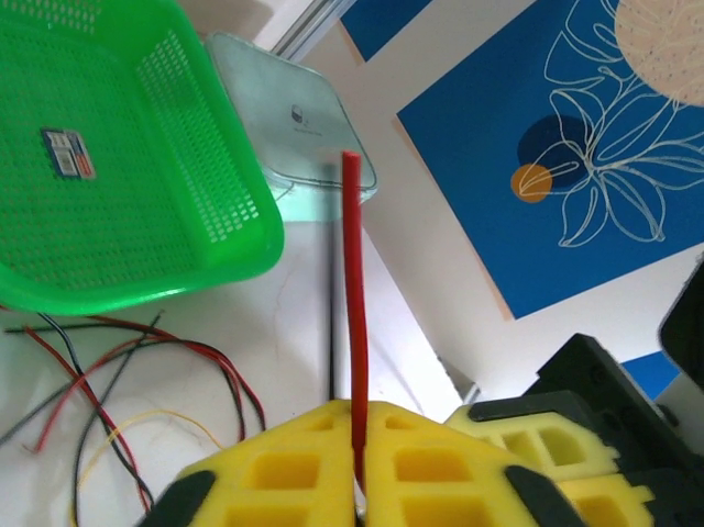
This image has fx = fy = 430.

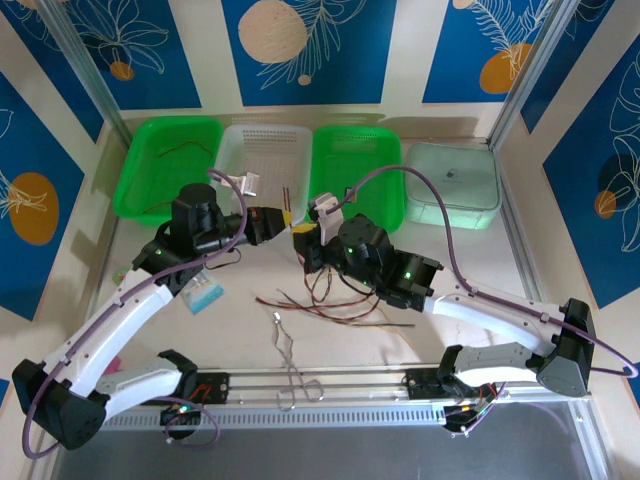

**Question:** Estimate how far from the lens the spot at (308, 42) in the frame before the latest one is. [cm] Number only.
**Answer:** 81.6

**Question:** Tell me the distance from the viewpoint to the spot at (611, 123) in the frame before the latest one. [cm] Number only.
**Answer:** 61.1

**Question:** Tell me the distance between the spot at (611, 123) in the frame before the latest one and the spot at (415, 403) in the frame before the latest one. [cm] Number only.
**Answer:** 49.2

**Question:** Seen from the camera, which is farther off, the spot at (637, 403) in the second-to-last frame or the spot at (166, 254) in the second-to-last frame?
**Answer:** spot at (166, 254) in the second-to-last frame

